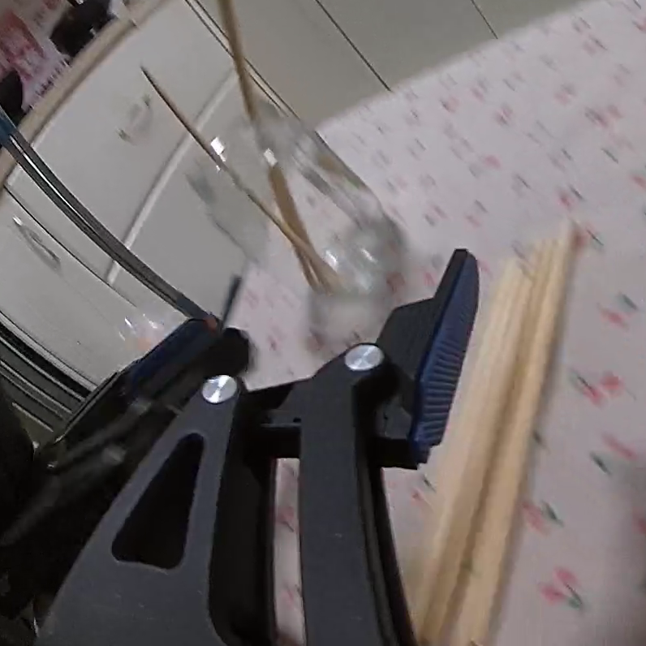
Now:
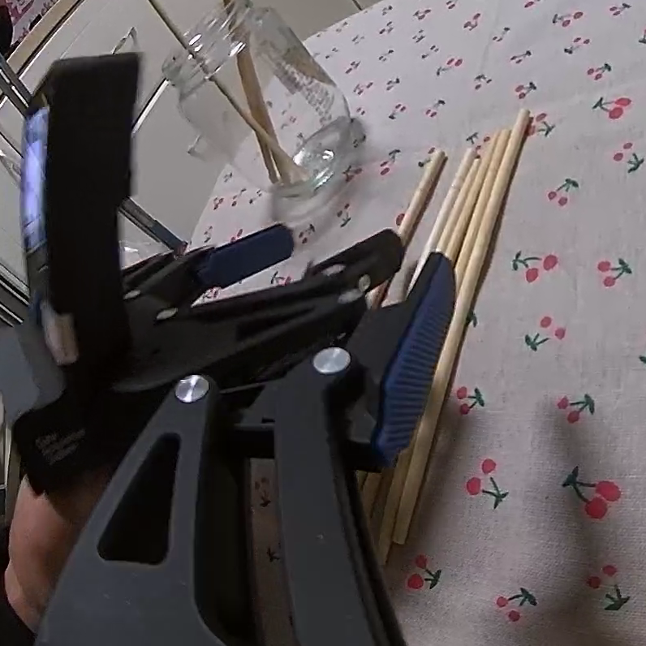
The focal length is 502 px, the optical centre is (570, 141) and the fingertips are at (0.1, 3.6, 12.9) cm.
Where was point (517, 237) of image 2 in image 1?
[578, 359]
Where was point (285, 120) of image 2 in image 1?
[317, 218]
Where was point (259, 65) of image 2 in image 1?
[289, 174]
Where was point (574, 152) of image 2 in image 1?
[627, 268]
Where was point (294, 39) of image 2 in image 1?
[325, 147]
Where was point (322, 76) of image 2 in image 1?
[356, 183]
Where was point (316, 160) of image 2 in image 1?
[355, 263]
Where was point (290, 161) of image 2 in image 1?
[329, 269]
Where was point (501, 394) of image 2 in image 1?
[574, 512]
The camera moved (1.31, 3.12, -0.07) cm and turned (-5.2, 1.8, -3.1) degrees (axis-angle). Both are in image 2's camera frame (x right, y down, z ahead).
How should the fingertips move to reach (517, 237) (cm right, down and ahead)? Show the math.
Same point in image 1: (578, 359)
Lens distortion: too large to triangulate
Depth by eye ≈ 19.3 cm
Right of the camera = (x − centre x) × depth / focal length = (517 − 570) × 19.3 / 502 = -2.0 cm
Down from the camera = (y − centre y) × depth / focal length = (237 − 141) × 19.3 / 502 = 3.7 cm
Offset = (right, down, depth) − fingertips = (-2.0, 3.7, 19.3) − (0.1, 3.6, 12.9) = (-2.1, 0.1, 6.4) cm
Is that point where the fingertips would close? no
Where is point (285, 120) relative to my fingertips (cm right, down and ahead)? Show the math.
Same point in image 1: (317, 218)
Lens distortion: too large to triangulate
Depth by eye ≈ 25.0 cm
Right of the camera ≈ -16.1 cm
Down from the camera ≈ -1.2 cm
Offset = (right, down, depth) − fingertips = (-16.1, -1.2, 25.0) − (0.1, 3.6, 12.9) = (-16.2, -4.8, 12.1) cm
Is that point where the fingertips would close? no
